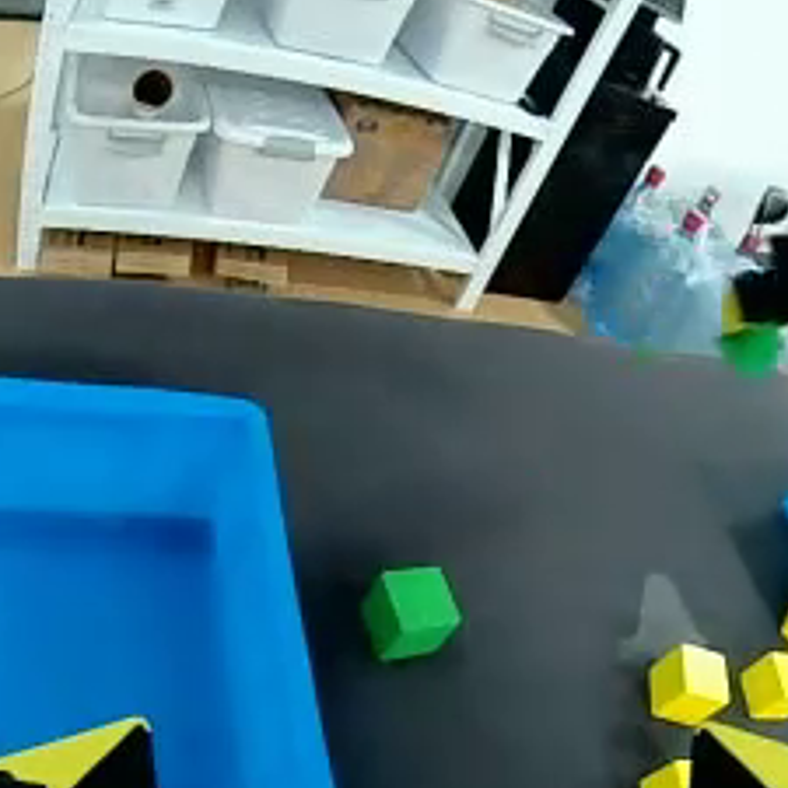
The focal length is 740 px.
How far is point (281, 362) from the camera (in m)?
0.428
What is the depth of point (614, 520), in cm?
44.9
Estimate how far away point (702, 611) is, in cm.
42.6
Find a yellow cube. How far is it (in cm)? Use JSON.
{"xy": [691, 674], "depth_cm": 34.5}
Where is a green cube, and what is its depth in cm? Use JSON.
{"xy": [411, 614], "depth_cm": 31.2}
